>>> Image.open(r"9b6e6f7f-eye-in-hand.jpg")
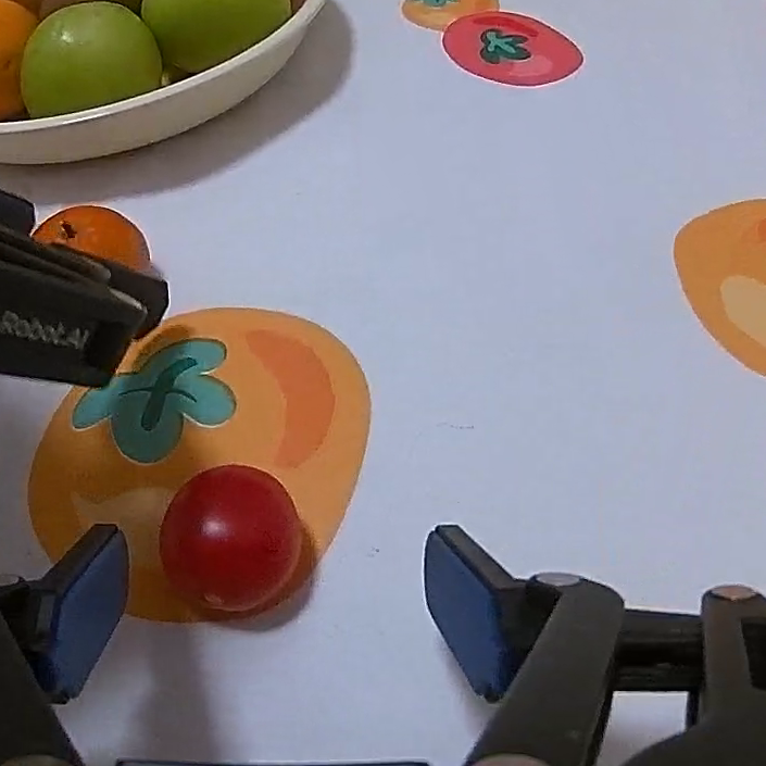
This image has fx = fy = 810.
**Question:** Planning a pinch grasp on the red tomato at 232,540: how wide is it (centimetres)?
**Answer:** 3.4 centimeters

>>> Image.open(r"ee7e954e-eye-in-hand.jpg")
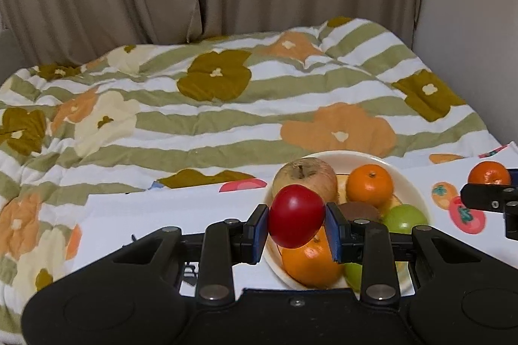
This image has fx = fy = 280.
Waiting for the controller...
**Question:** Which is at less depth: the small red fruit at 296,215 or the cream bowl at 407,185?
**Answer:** the small red fruit

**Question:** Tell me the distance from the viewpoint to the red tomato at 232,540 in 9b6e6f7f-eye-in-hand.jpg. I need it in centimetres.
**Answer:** 17.0 centimeters

